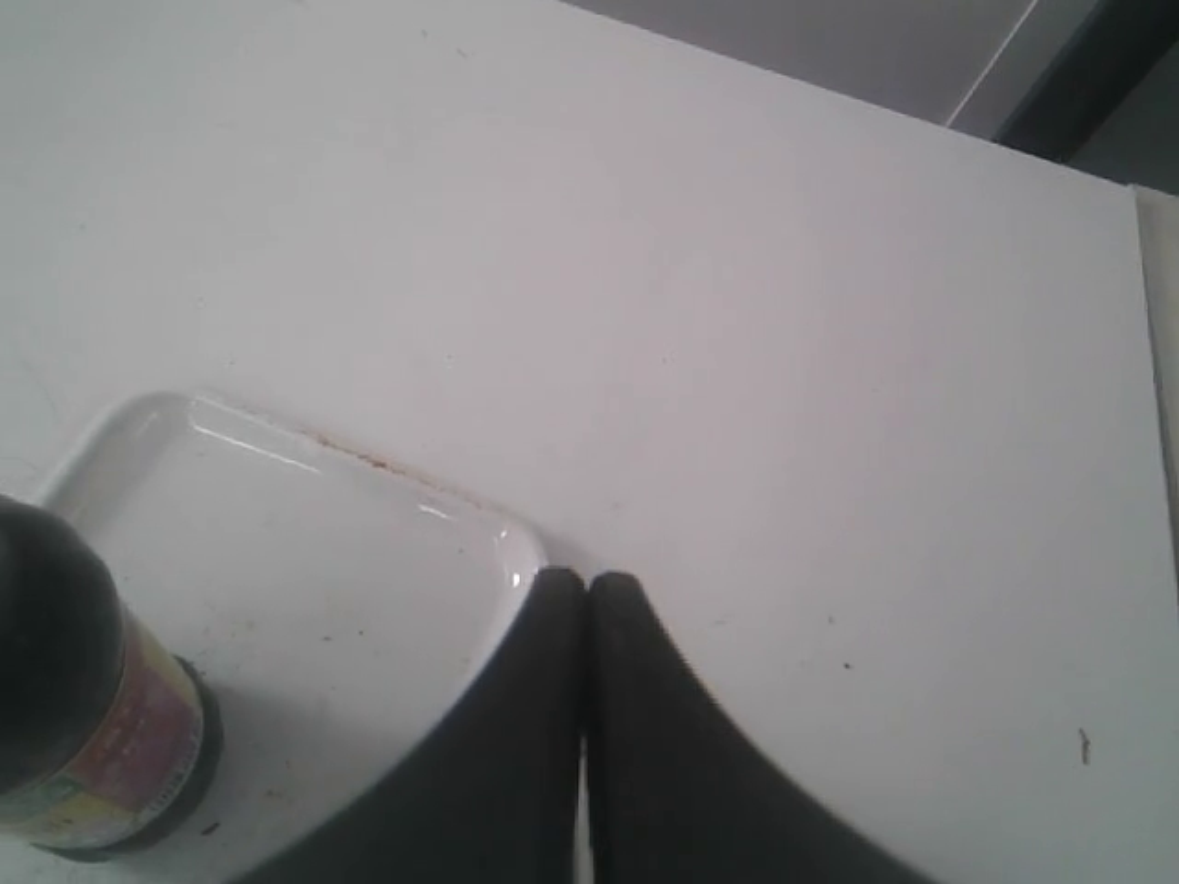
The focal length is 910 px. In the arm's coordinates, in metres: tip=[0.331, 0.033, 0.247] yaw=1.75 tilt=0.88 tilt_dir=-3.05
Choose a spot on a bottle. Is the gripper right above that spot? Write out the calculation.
Bottle: pixel (83, 691)
Spot straight below the gripper: (491, 820)
Offset right in the image ≈ -0.095 m
Offset up in the image ≈ 0.010 m
Image right, in the arm's axes = (cos(yaw), sin(yaw)) = (cos(1.75), sin(1.75)) = (-0.178, 0.984)
Image up, in the arm's axes = (-sin(yaw), cos(yaw)) = (-0.984, -0.178)
Move = offset right × image right + offset up × image up = -0.095 × (-0.178, 0.984) + 0.010 × (-0.984, -0.178) = (0.007, -0.095) m
Target = tip + move = (0.331, 0.033) + (0.007, -0.095) = (0.338, -0.062) m
Length of the move = √(0.007² + (-0.095)²) = 0.095 m
Lined up (within 0.02 m)? 0.095 ≥ 0.02, so no
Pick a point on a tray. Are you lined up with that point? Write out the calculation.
Tray: pixel (352, 573)
Spot straight below the gripper: (491, 820)
Offset right in the image ≈ -0.060 m
Offset up in the image ≈ 0.087 m
Image right, in the arm's axes = (cos(yaw), sin(yaw)) = (cos(1.75), sin(1.75)) = (-0.178, 0.984)
Image up, in the arm's axes = (-sin(yaw), cos(yaw)) = (-0.984, -0.178)
Move = offset right × image right + offset up × image up = -0.060 × (-0.178, 0.984) + 0.087 × (-0.984, -0.178) = (-0.075, -0.075) m
Target = tip + move = (0.331, 0.033) + (-0.075, -0.075) = (0.256, -0.042) m
Length of the move = √((-0.075)² + (-0.075)²) = 0.106 m
Lined up (within 0.02 m)? 0.106 ≥ 0.02, so no
